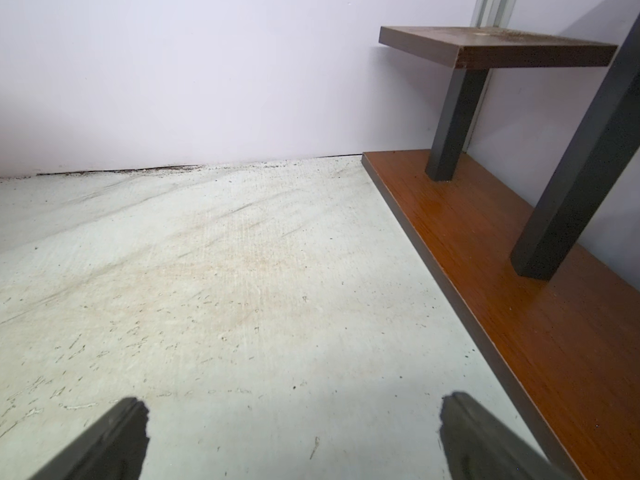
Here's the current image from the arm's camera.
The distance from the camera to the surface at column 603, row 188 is 22.9 cm.
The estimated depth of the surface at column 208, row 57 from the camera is 36.1 cm.
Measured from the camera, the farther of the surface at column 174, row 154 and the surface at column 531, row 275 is the surface at column 174, row 154.
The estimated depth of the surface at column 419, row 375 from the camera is 22.7 cm.
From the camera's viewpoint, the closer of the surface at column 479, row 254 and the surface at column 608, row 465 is the surface at column 608, row 465.
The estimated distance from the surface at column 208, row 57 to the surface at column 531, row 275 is 39.7 cm.
